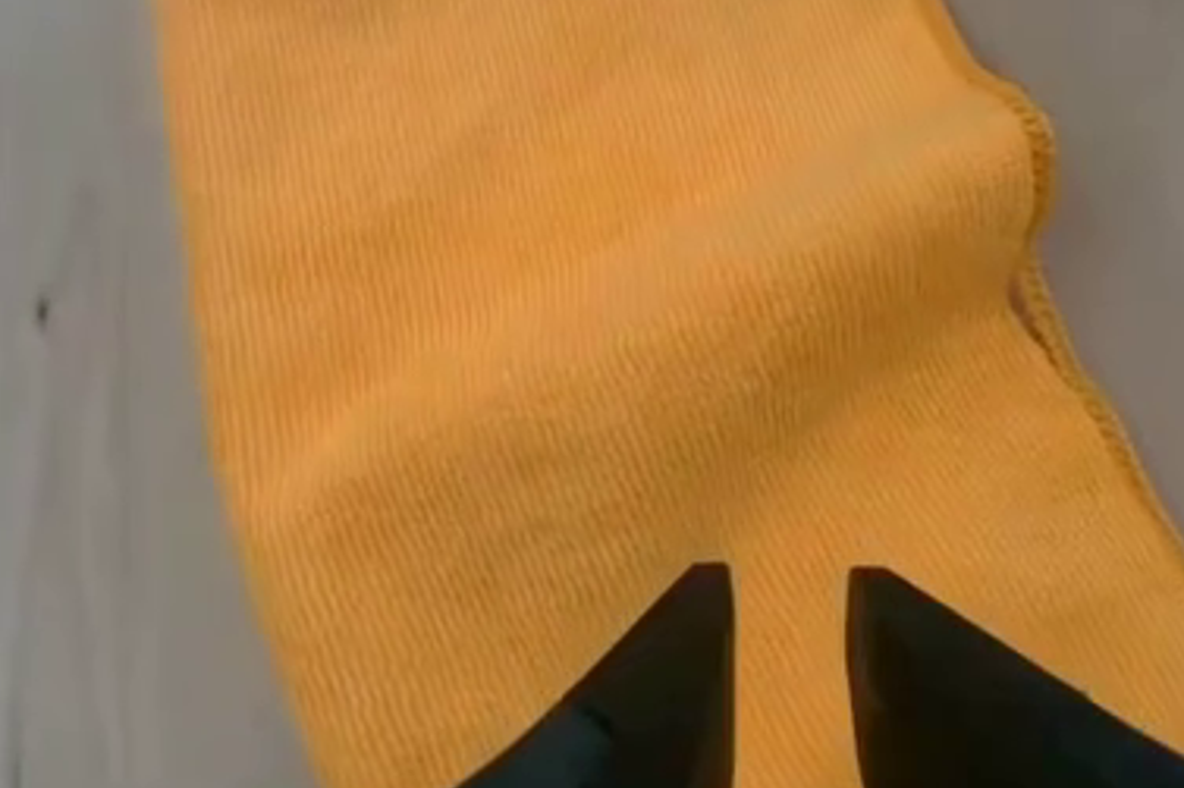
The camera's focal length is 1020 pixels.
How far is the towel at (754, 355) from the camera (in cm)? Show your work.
Physical size ~ 16.8 cm
Edges: (245, 570), (1038, 236)
Size in pixels = sqrt((1038 - 245)**2 + (570 - 236)**2) = 860 px
Distance = focal length * physical size / size in pixels = 1020 * 16.8 / 860 = 19.9 cm
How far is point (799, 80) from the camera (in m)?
0.223
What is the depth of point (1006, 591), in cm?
19.3
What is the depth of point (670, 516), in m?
0.191
